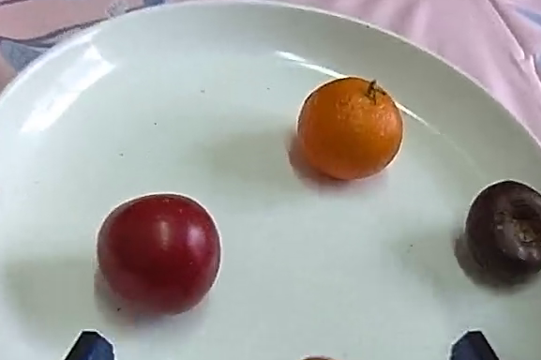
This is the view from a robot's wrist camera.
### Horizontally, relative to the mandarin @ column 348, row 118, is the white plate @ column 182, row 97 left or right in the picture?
left

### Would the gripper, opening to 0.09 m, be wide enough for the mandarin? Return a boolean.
true

